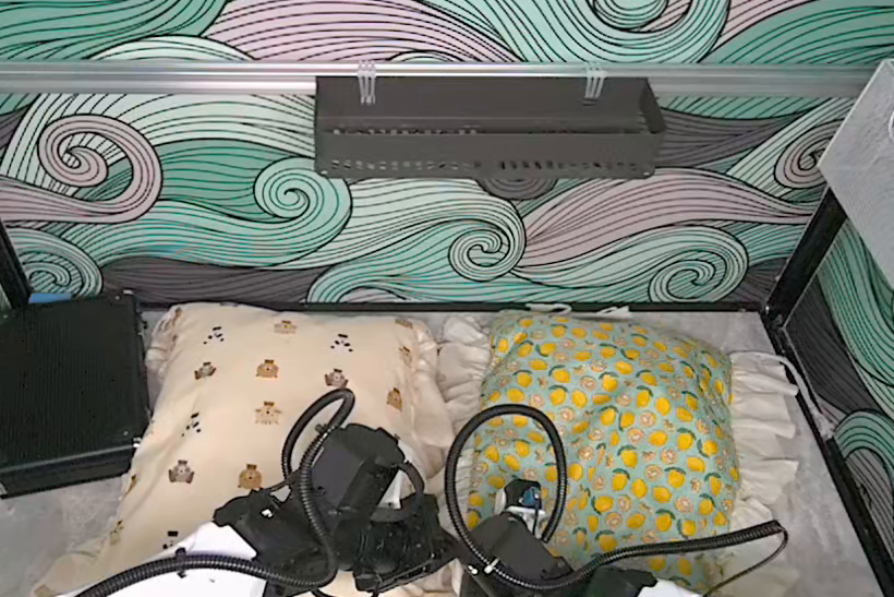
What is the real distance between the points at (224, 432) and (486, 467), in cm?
30.9
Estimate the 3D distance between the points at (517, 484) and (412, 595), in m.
0.193
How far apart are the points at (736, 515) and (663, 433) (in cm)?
13.1
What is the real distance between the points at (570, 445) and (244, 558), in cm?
52.6
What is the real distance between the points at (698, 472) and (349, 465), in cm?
52.7
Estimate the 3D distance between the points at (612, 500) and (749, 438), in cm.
25.1
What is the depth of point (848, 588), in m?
0.946
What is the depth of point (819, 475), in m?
1.045
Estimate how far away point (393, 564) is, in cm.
70.7
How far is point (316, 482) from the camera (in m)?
0.636
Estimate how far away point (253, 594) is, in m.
0.563
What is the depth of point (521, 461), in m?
0.948
